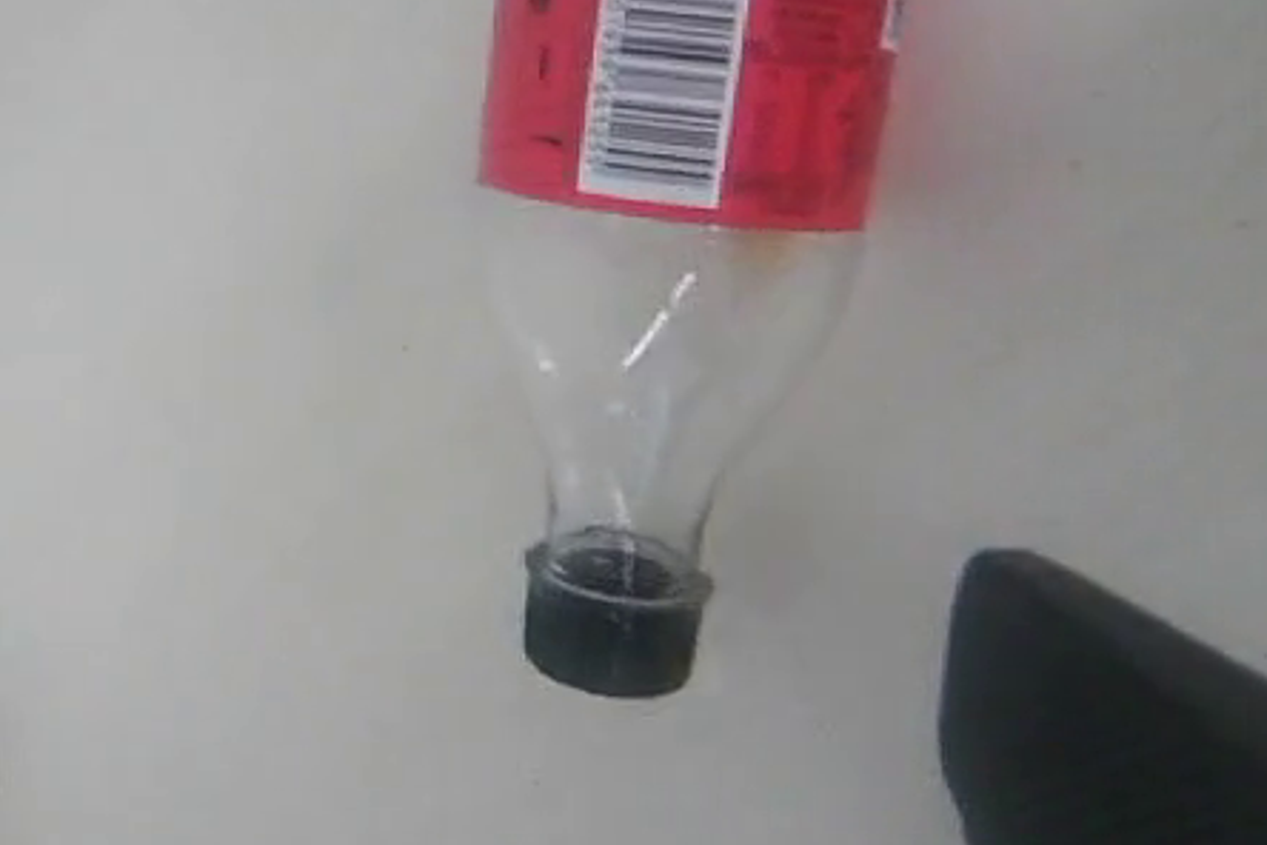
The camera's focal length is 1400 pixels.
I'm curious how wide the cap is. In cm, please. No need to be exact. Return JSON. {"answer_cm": 3}
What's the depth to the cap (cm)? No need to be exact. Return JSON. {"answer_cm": 23}
